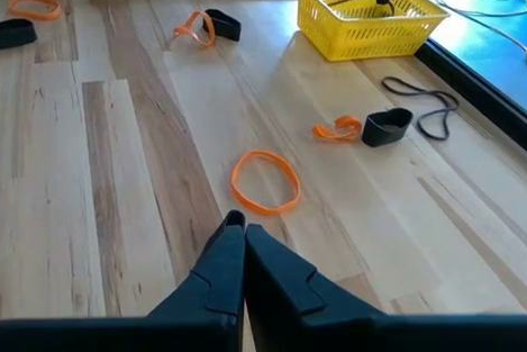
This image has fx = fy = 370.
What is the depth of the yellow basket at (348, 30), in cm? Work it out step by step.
Actual size ~ 16.7 cm
Edge pixels: (297, 19), (446, 16)
Size in the image = sqrt((446 - 297)**2 + (19 - 16)**2) = 149 px
Distance from the camera = focal length * actual size / size in the image = 370 * 16.7 / 149 = 41.5 cm
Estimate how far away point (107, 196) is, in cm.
26.8
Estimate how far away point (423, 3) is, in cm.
44.2
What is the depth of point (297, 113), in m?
0.358
